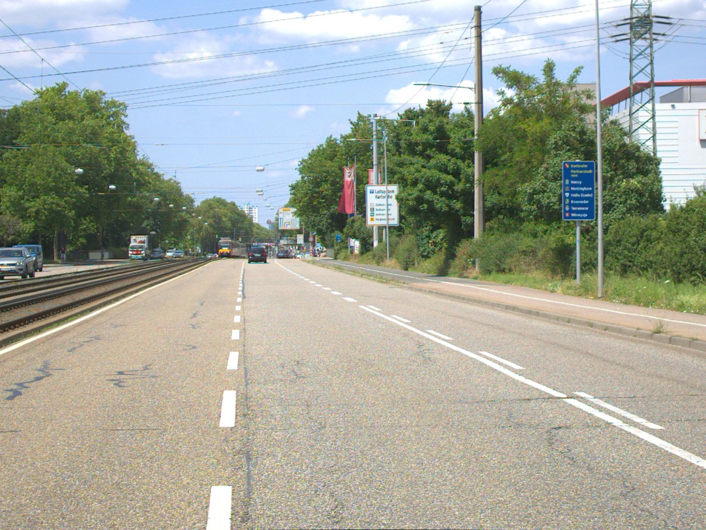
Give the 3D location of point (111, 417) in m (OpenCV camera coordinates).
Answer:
(-2.12, 1.33, 13.29)

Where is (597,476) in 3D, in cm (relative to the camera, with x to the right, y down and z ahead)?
(161, 139, 997)

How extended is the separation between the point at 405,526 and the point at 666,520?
4.79 ft

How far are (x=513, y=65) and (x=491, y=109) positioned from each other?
2391mm

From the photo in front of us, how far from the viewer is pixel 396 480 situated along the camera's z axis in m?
9.81

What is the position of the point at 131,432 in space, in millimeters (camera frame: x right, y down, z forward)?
(-1802, 1353, 12314)

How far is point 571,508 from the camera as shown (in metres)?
8.84

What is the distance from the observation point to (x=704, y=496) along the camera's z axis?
9.17m

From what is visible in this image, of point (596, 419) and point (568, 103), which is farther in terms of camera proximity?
point (568, 103)

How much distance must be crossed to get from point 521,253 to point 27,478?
4956cm

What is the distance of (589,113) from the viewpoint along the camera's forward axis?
203 feet

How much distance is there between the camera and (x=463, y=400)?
14.7 m

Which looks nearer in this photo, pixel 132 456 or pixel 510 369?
pixel 132 456

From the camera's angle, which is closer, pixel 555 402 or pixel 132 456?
pixel 132 456

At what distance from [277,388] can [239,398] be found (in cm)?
122

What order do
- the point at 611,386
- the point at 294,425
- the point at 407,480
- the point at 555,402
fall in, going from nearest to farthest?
the point at 407,480, the point at 294,425, the point at 555,402, the point at 611,386

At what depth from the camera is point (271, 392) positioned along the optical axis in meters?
15.6

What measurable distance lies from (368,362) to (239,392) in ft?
14.2

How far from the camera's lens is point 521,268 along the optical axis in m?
58.1

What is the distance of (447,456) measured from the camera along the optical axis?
1087 centimetres

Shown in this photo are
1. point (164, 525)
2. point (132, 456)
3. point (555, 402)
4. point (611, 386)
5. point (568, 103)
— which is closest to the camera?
point (164, 525)

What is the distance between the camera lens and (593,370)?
718 inches

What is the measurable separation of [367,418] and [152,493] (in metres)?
4.06
